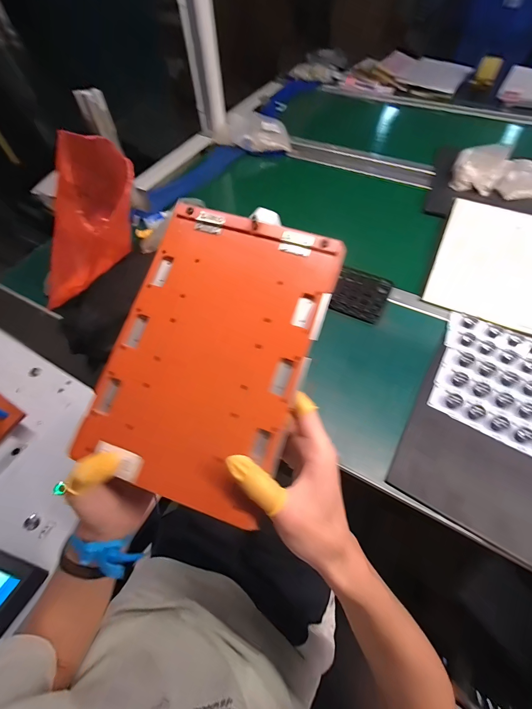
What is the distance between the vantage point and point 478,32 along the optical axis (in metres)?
1.72

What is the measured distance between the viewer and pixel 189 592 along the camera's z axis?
502 millimetres

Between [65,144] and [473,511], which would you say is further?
[65,144]

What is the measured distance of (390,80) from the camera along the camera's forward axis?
116.4 centimetres

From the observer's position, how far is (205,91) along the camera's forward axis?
0.95 metres

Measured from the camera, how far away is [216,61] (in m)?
0.90

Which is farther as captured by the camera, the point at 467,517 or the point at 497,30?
the point at 497,30

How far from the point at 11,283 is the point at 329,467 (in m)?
0.81

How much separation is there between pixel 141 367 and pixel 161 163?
0.93 meters

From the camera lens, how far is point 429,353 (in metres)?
0.54

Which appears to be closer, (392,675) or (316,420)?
(316,420)

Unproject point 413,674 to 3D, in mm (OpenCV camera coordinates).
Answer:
(135, 293, 279)

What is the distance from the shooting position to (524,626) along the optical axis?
740 mm

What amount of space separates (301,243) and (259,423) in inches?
6.40

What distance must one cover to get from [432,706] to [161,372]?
39.2 cm

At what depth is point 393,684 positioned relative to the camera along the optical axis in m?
0.28

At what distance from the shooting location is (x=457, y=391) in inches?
19.53

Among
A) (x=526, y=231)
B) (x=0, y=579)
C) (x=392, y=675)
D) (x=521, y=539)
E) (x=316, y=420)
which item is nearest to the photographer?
(x=316, y=420)

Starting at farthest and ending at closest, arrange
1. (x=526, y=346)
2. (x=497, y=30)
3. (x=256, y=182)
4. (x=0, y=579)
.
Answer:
(x=497, y=30), (x=256, y=182), (x=526, y=346), (x=0, y=579)

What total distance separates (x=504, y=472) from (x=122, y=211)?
75.6 cm

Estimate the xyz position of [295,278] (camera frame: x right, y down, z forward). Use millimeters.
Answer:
(26, -67, 268)

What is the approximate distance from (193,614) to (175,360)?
39.8 cm

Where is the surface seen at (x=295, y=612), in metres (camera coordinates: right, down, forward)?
(0.046, 0.398, 0.470)
